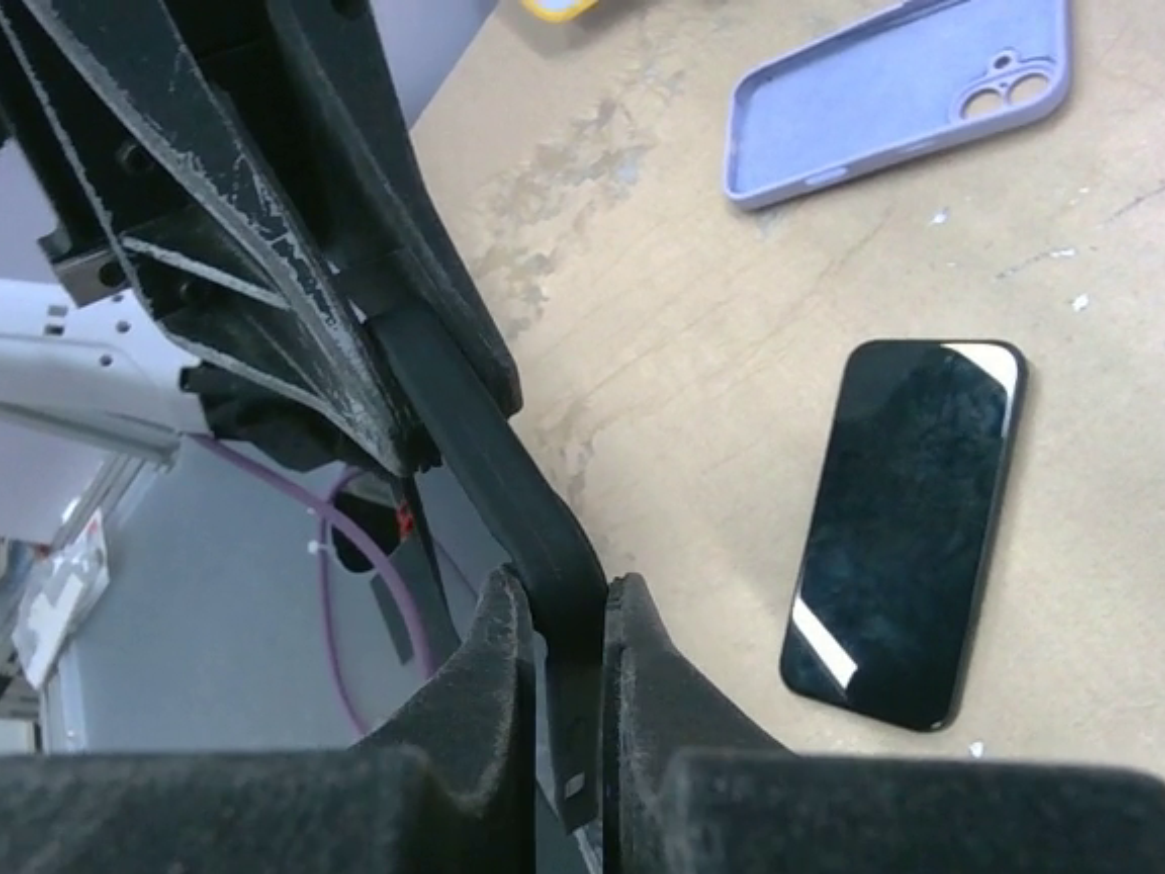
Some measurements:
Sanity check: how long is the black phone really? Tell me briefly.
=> The length of the black phone is about 14.4 centimetres.
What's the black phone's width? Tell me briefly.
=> Width-wise, the black phone comes in at 6.8 centimetres.
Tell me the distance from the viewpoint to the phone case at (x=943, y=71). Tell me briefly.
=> The phone case at (x=943, y=71) is at a depth of 37.0 centimetres.
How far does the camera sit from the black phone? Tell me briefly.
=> The depth of the black phone is 33.4 centimetres.
